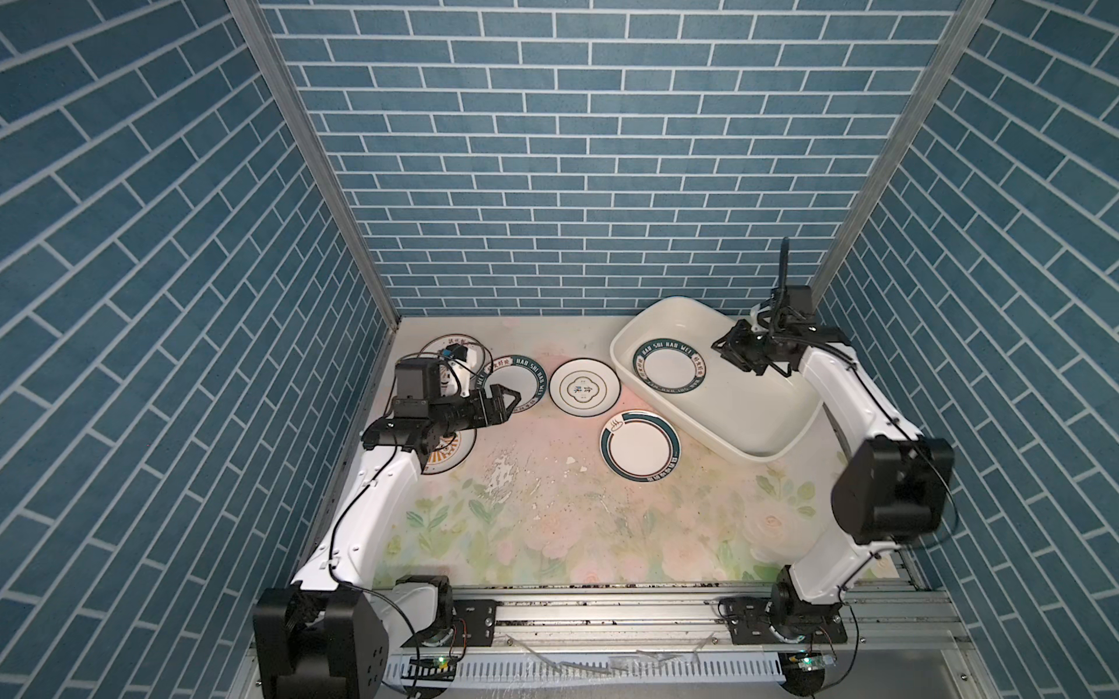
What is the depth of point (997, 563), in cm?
68.7
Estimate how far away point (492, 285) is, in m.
1.188
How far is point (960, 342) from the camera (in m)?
0.751
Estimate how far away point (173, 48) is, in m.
0.593
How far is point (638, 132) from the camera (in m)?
0.877
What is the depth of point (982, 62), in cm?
71.8
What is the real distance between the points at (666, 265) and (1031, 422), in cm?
74.9
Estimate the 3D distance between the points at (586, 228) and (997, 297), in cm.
77.7
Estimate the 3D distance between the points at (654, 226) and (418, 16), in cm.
61.4
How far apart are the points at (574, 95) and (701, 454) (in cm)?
78.8
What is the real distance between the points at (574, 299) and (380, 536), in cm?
85.4
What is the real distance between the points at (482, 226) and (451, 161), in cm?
16.6
